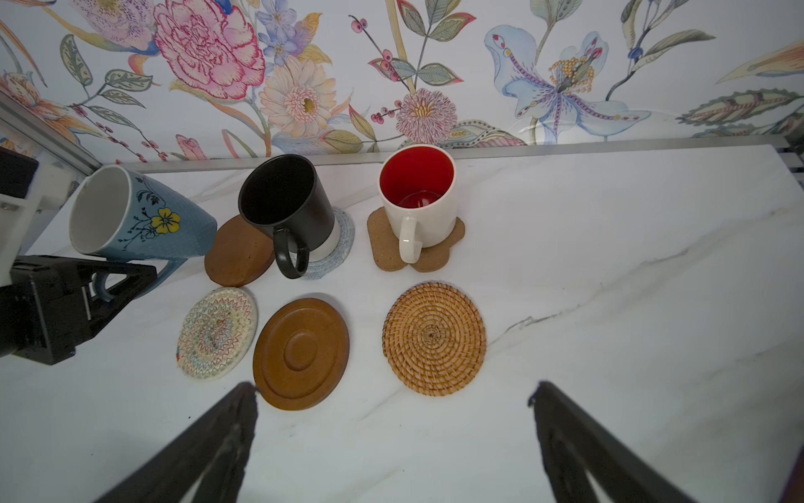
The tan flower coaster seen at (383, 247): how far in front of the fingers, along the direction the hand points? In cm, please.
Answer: 25.2 cm.
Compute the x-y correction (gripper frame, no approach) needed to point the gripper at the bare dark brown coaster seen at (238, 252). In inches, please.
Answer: Left: 8.5 in, down: 3.9 in.
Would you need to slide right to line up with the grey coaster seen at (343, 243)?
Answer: No.
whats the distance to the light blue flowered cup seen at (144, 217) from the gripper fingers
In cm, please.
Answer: 28.8 cm.
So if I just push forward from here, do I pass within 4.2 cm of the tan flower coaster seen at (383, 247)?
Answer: No.
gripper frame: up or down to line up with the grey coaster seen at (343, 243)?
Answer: Down.
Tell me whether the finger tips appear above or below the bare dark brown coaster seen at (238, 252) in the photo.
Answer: Below.
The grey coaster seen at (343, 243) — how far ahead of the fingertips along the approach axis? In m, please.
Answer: 0.268 m.
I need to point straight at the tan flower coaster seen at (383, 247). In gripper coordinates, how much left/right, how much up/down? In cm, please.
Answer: Left: 1.5 cm, down: 7.8 cm.
